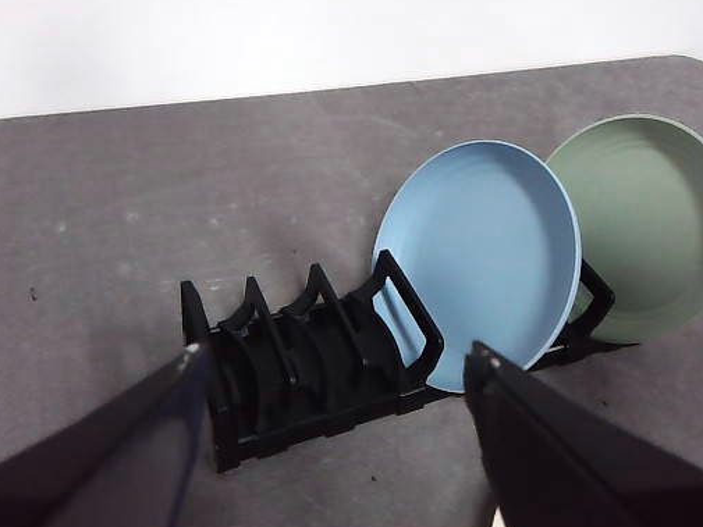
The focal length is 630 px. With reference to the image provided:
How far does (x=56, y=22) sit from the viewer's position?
683mm

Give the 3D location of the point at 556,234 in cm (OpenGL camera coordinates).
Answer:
(15.0, 2.2, -46.8)

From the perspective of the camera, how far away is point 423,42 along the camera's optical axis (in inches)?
35.23

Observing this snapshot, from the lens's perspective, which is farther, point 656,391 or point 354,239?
point 354,239

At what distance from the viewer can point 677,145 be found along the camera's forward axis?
0.551 m

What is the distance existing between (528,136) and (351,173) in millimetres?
271

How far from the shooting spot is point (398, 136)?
819 mm

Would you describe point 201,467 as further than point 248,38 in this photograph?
No

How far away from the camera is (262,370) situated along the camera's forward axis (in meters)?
0.506

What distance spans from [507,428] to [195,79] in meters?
0.770

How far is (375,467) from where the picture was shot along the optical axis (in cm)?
48.8

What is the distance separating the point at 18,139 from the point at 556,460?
75.7 centimetres

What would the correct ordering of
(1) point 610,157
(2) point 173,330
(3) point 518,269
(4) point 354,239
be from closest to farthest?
(3) point 518,269
(2) point 173,330
(1) point 610,157
(4) point 354,239

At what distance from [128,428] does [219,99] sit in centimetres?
78.5

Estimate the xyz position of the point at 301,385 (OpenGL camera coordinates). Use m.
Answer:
(-0.040, -0.098, -0.511)

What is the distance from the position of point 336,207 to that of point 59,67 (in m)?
0.361

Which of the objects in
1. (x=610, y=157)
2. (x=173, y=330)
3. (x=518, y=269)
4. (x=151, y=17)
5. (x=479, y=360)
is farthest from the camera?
(x=151, y=17)

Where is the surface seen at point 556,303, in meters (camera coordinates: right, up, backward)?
(0.143, -0.028, -0.449)

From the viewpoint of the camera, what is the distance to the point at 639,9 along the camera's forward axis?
1.006 m

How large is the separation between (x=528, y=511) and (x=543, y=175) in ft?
1.311

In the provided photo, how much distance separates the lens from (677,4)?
3.384 ft

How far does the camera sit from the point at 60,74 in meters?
0.725

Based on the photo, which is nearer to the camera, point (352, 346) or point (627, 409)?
point (352, 346)
